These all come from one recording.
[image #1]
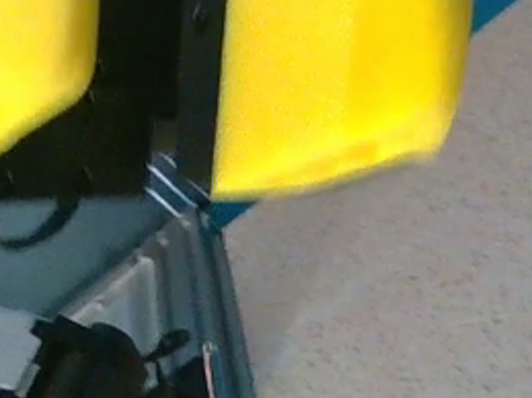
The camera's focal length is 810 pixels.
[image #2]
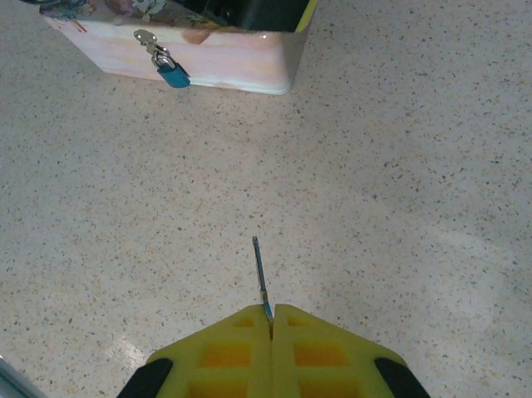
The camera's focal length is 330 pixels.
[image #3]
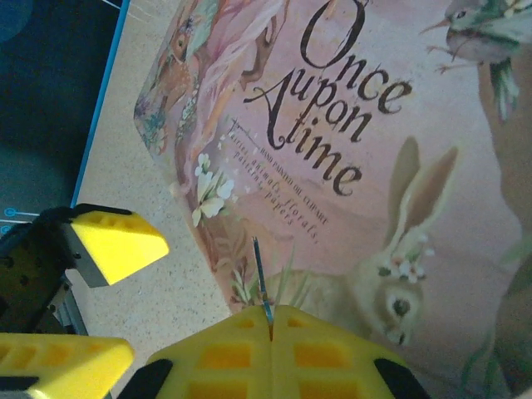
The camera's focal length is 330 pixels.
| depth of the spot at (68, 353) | 140 millimetres |
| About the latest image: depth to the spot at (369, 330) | 91 millimetres |
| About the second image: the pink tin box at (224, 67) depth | 302 millimetres |
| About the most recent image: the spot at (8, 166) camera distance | 590 millimetres |
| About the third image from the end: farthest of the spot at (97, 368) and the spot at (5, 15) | The spot at (97, 368) |
